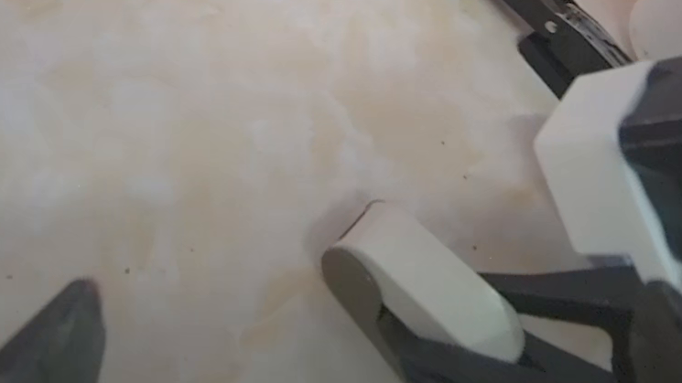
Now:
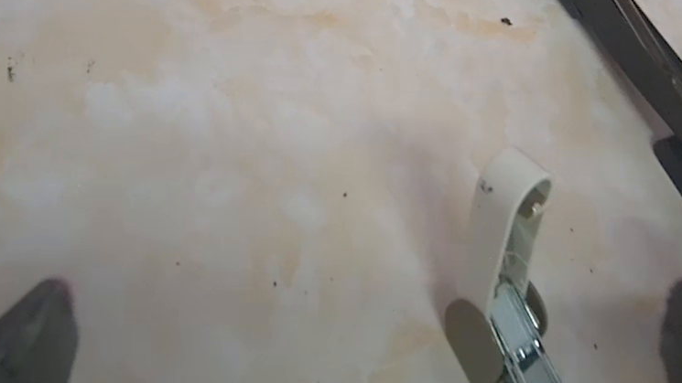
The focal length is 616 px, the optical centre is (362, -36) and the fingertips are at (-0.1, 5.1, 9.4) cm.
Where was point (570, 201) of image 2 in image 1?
[440, 115]
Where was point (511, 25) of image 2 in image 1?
out of view
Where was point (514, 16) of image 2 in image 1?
out of view
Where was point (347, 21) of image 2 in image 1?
out of view
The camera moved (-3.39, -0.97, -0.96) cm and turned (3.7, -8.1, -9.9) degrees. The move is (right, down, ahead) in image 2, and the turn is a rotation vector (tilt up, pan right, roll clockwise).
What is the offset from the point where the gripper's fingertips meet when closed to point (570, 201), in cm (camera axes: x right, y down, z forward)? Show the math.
In image 1: (440, 115)
Lens distortion: small
Without the rotation = (440, 115) rotated by (-3.7, 8.1, 9.9) degrees = (500, 182)
Disparity in x = 500 − 570 = -70 px
Pixels from centre = 500 − 362 = 138 px
Depth = (focal length × move right − pixels from centre × move ahead) ÷ disparity = (616 × (-3.39) − 138 × (-0.96)) ÷ (-70) = (-2088.24 − (-132.48)) ÷ (-70) = -1955.76 ÷ (-70) = 27.9 cm
Right of the camera ≈ 9.5 cm
Down from the camera ≈ 10.1 cm
From the fingertips = (right, down, depth) − fingertips = (9.5, 10.1, 27.9) − (-0.1, 5.1, 9.4) = (9.6, 5.0, 18.5) cm
Is that point where the fingertips would close? no
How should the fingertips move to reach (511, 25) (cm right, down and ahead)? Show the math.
In image 1: out of view, so can't triangulate
Estimated depth ≈ 33.7 cm
Right of the camera ≈ 8.1 cm
Down from the camera ≈ 3.1 cm
From the fingertips = (right, down, depth) − fingertips = (8.1, 3.1, 33.7) − (-0.1, 5.1, 9.4) = (8.2, -2.0, 24.3) cm
Is that point where the fingertips would close? no
